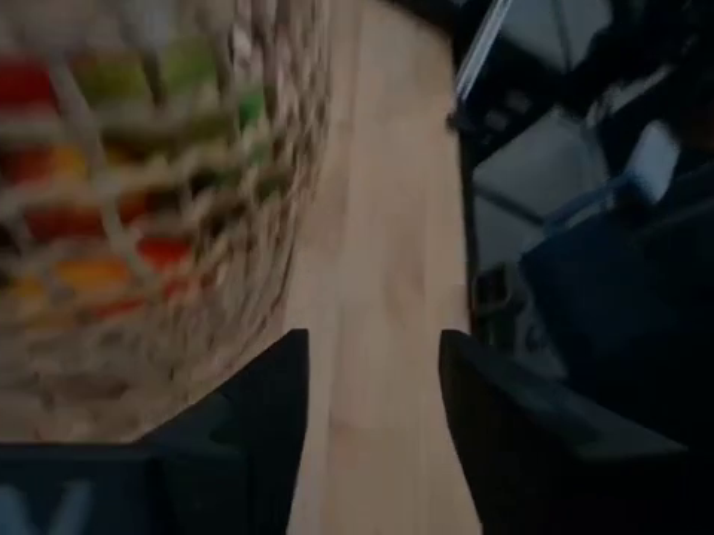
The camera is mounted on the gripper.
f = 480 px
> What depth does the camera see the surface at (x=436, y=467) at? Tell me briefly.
The distance from the camera to the surface at (x=436, y=467) is 39.6 cm.
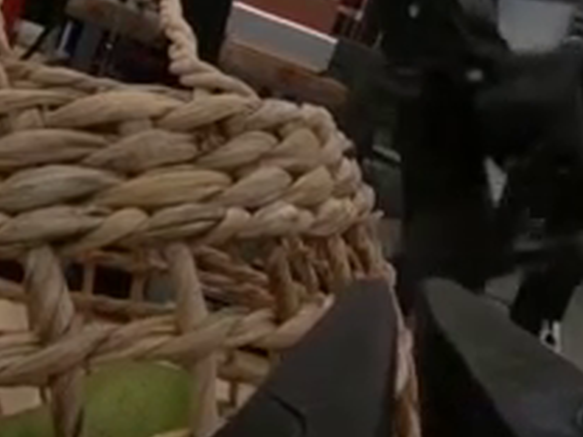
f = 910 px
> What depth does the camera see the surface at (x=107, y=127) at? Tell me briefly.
The distance from the camera to the surface at (x=107, y=127) is 18.2 cm.
